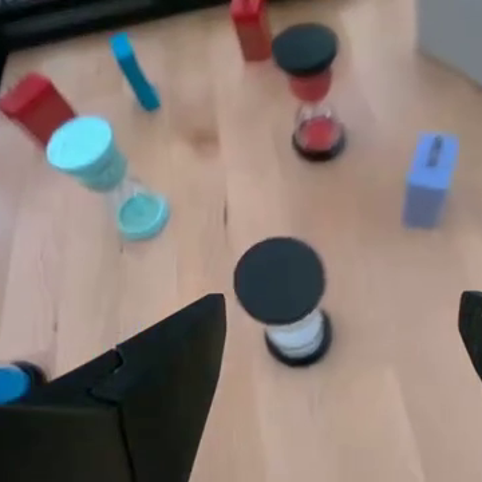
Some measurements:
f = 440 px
The red block near column 34, row 105 is the target; the vertical direction the black round cap near column 277, row 269 needs to travel in the image is up.
With the red block near column 34, row 105 as the reference, the black round cap near column 277, row 269 lies to the right in the picture.
Along the camera's depth axis, the black round cap near column 277, row 269 relative to the red block near column 34, row 105 is closer.
